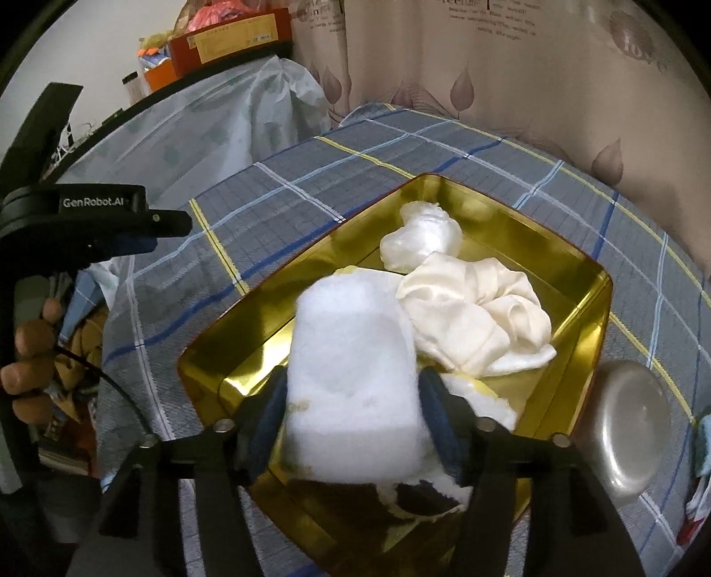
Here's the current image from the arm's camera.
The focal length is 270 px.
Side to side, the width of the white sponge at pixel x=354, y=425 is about 5.2 centimetres.
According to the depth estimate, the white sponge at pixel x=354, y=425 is 9.3 centimetres from the camera.
